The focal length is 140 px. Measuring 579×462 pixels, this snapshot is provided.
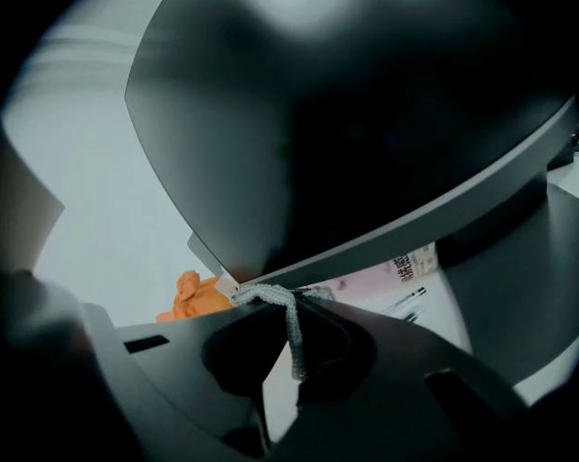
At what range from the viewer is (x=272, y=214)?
0.223 ft

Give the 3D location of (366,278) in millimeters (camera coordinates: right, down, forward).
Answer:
(84, 52, 136)

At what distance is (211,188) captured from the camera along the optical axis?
0.076 meters

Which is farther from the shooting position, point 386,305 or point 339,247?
point 386,305

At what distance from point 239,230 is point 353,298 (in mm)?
155

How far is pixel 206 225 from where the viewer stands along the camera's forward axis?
9.5 centimetres

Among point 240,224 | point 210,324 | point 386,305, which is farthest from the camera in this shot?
point 386,305

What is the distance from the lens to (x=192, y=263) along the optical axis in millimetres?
568

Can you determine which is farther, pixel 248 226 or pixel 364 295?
pixel 364 295

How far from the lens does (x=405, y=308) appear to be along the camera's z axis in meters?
0.111

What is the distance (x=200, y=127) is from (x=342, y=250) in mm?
99

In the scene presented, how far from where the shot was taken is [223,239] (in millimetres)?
94

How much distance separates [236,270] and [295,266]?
56mm

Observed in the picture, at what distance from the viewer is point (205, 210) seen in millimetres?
88

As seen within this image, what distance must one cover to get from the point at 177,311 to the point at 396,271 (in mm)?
371

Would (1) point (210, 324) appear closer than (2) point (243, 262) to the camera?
Yes

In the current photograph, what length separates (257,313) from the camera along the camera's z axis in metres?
0.074

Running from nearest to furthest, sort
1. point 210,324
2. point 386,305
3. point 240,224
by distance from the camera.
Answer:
point 210,324 → point 240,224 → point 386,305

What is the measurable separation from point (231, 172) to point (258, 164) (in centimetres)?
1.7

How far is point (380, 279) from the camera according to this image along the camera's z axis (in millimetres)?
131

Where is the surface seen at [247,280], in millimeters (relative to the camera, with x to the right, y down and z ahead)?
(-34, 40, 107)

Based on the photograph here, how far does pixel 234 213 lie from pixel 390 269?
0.505 ft

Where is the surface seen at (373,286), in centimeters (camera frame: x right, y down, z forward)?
(9.5, 6.3, 13.7)
